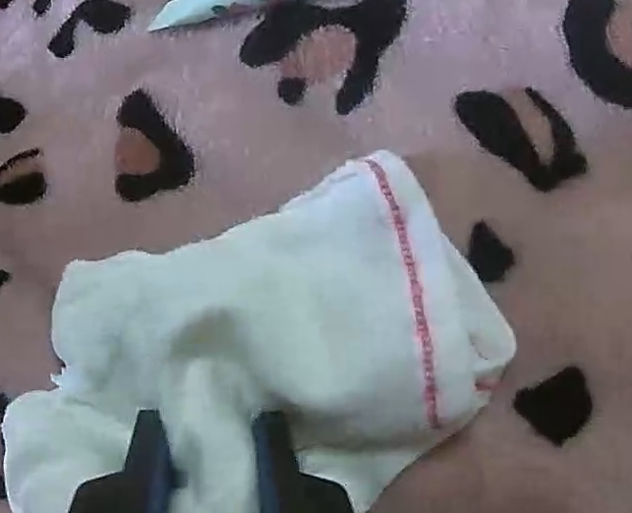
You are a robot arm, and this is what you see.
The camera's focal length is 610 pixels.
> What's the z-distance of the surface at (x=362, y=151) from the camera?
13.9 centimetres.
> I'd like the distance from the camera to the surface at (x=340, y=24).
15.5 centimetres.
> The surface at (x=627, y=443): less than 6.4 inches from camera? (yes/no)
Yes.
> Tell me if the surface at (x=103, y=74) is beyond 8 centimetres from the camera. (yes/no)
Yes.
